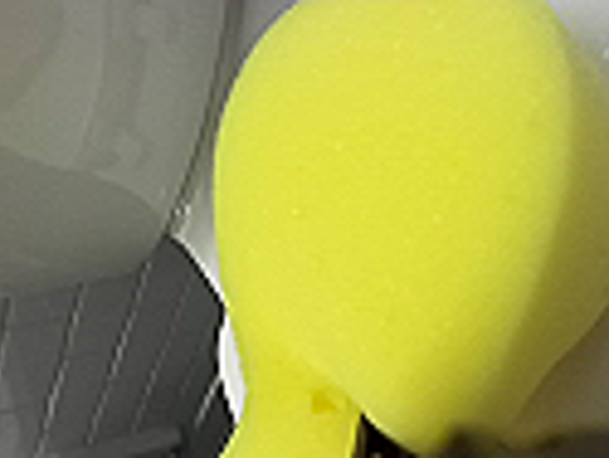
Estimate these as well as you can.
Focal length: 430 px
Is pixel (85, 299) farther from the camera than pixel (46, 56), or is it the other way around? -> Pixel (85, 299).
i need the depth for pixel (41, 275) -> I'd say 34.4cm.
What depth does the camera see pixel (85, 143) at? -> Depth: 29.7cm.
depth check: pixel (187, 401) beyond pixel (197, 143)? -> yes
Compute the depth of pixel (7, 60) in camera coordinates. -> It's roughly 25.1cm from the lens.
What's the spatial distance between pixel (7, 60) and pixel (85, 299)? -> Around 40.9cm.
